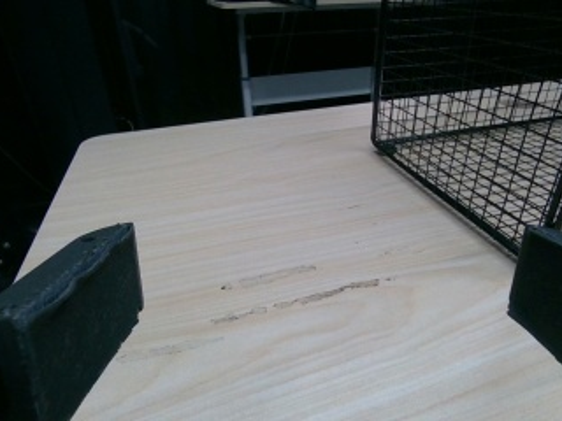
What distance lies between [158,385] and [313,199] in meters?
0.186

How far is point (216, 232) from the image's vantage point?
0.922 feet

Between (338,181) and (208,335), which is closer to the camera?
(208,335)

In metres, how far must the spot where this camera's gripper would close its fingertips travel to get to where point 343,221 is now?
0.173

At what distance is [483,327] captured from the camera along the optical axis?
0.190 metres

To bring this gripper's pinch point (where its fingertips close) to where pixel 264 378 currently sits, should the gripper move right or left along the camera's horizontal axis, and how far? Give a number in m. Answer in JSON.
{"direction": "left", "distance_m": 0.020}

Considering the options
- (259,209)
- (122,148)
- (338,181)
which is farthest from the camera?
(122,148)

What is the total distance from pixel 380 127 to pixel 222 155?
0.179 metres

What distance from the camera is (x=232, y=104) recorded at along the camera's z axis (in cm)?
214.8

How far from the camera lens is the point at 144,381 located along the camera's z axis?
0.176 m

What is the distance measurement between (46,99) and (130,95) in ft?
0.996

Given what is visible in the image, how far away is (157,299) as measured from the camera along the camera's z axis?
224 mm

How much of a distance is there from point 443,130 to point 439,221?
0.187 m

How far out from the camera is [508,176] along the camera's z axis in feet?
1.070

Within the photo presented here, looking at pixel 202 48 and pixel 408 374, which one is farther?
pixel 202 48

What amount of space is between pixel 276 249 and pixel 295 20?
2.139 m

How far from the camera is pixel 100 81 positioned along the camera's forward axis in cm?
124.5

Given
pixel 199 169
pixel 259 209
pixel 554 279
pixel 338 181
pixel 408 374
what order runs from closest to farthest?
pixel 554 279, pixel 408 374, pixel 259 209, pixel 338 181, pixel 199 169

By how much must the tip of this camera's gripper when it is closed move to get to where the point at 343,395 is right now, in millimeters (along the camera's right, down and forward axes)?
(14, 73, 50)

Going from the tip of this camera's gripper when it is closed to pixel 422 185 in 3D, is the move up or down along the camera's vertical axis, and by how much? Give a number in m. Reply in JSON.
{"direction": "up", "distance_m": 0.029}

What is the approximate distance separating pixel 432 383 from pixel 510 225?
5.87 inches

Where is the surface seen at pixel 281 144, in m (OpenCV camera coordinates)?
(0.001, -0.073, 0.422)

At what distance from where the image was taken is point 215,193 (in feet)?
1.095

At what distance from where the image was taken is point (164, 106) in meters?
2.036

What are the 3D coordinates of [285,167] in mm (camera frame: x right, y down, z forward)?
(5, -42, 371)

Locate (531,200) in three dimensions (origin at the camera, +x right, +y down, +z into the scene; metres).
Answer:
(0.194, -0.007, 0.288)

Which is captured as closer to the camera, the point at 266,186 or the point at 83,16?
the point at 266,186
